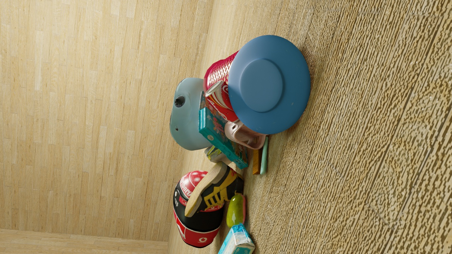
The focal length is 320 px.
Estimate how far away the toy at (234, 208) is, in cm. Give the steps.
Edges: (237, 193), (236, 224)
True size across the line of sight ≈ 9.5 cm
Size in the image = √((237 - 236)² + (224 - 193)²) = 31 px
Depth = focal length × true size / size in the image = 320 × 9.5 / 31 = 98.1 cm
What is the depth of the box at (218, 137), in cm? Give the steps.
Edges: (199, 106), (247, 167)
True size across the line of sight ≈ 24.4 cm
Size in the image = √((247 - 199)² + (167 - 106)²) = 78 px
Depth = focal length × true size / size in the image = 320 × 24.4 / 78 = 100.1 cm
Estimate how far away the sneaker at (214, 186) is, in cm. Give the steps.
Edges: (184, 212), (243, 180)
True size across the line of sight ≈ 22.4 cm
Size in the image = √((243 - 184)² + (212 - 180)²) = 67 px
Depth = focal length × true size / size in the image = 320 × 22.4 / 67 = 107.0 cm
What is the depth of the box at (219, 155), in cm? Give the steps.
Edges: (209, 146), (227, 164)
True size across the line of sight ≈ 8.7 cm
Size in the image = √((227 - 209)² + (164 - 146)²) = 25 px
Depth = focal length × true size / size in the image = 320 × 8.7 / 25 = 111.4 cm
